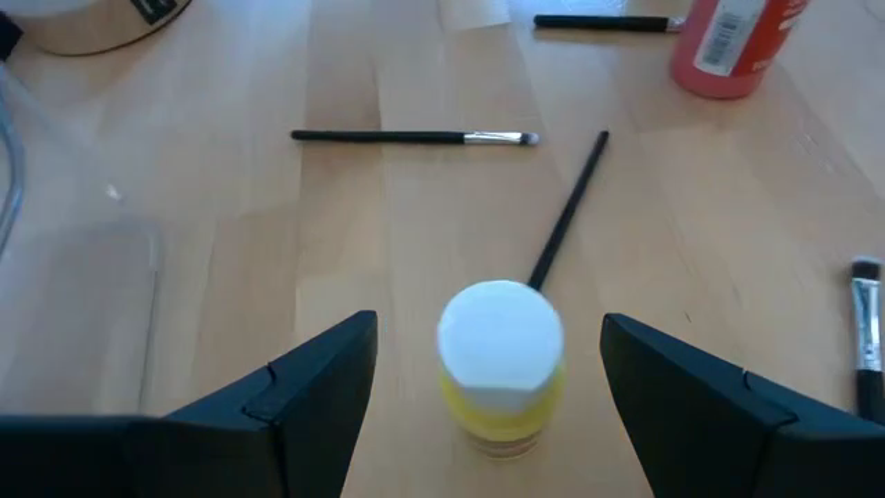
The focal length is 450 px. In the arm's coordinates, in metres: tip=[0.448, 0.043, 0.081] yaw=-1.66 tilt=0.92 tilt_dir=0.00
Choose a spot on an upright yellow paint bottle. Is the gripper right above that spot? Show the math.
Upright yellow paint bottle: at (499, 363)
Going straight down, the gripper lands at: (488, 331)
Offset right in the image ≈ 0.002 m
Offset up in the image ≈ -0.012 m
Image right, in the arm's axes = (cos(yaw), sin(yaw)) = (cos(-1.66), sin(-1.66)) = (-0.089, -0.996)
Image up, in the arm's axes = (-sin(yaw), cos(yaw)) = (0.996, -0.089)
Move = offset right × image right + offset up × image up = 0.002 × (-0.089, -0.996) + (-0.012) × (0.996, -0.089) = (-0.012, -0.001) m
Goal = tip + move = (0.448, 0.043) + (-0.012, -0.001) = (0.436, 0.042) m
Distance to move = √((-0.012)² + (-0.001)²) = 0.012 m
Lined up (within 0.02 m)? 0.012 < 0.02, so yes
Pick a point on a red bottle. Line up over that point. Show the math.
Red bottle: at (732, 40)
Going straight down, the gripper lands at: (488, 331)
Offset right in the image ≈ 0.126 m
Offset up in the image ≈ 0.163 m
Image right, in the arm's axes = (cos(yaw), sin(yaw)) = (cos(-1.66), sin(-1.66)) = (-0.089, -0.996)
Image up, in the arm's axes = (-sin(yaw), cos(yaw)) = (0.996, -0.089)
Move = offset right × image right + offset up × image up = 0.126 × (-0.089, -0.996) + 0.163 × (0.996, -0.089) = (0.151, -0.140) m
Goal = tip + move = (0.448, 0.043) + (0.151, -0.140) = (0.599, -0.097) m
Distance to move = √(0.151² + (-0.140)²) = 0.206 m
Already lined up (within 0.02 m)? 0.206 ≥ 0.02, so no
